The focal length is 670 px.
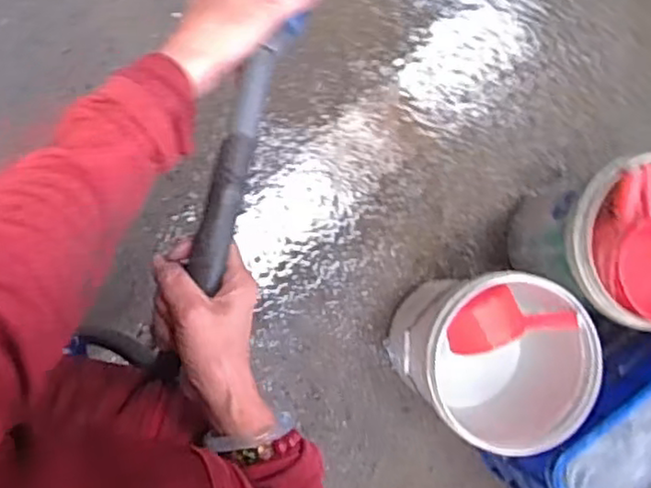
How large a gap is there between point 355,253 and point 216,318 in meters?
1.113

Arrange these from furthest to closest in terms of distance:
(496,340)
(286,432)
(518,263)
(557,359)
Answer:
1. (518,263)
2. (557,359)
3. (496,340)
4. (286,432)

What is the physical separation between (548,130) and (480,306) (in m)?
0.568

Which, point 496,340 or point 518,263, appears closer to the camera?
point 496,340

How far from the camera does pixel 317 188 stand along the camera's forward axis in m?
1.488

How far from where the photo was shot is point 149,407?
0.476m

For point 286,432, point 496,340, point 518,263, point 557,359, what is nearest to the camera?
point 286,432

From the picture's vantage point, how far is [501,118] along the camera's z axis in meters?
1.580

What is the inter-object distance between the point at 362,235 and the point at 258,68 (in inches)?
41.64

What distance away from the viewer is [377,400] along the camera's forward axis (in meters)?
1.556

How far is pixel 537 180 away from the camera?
163.2 cm

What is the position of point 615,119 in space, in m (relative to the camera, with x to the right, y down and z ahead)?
(0.698, -0.302, 1.658)

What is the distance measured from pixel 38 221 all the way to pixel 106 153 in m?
0.053

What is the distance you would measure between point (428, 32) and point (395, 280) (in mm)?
573

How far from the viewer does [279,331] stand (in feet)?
4.876

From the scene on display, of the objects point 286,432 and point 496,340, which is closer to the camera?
point 286,432

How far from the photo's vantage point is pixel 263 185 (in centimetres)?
148.1

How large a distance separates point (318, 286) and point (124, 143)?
3.784 ft

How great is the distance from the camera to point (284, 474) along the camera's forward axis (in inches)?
16.82

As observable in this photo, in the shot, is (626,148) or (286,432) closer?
(286,432)

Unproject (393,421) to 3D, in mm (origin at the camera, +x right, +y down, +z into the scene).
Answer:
(155, 411, 1565)

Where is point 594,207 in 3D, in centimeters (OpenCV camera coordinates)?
(49.1, -6.7, 125.6)

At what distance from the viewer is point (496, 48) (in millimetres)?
1561
